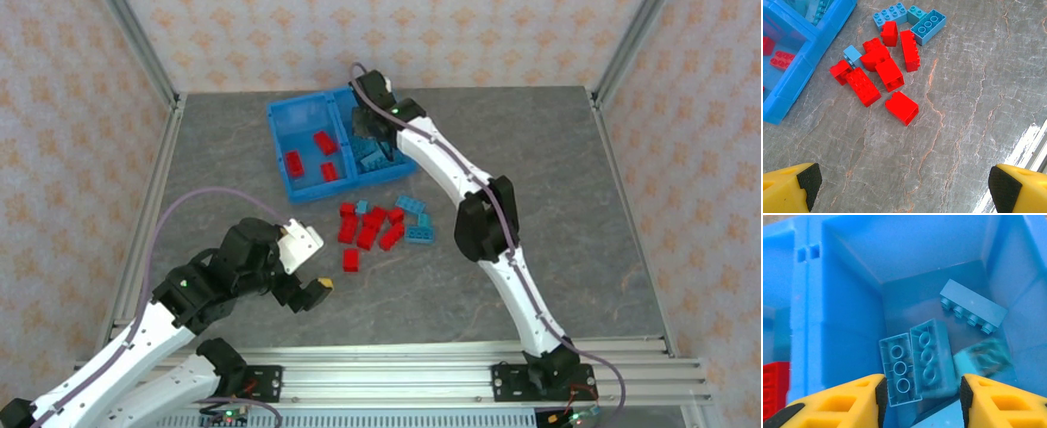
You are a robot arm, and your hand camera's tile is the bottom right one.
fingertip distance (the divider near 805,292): 10 cm
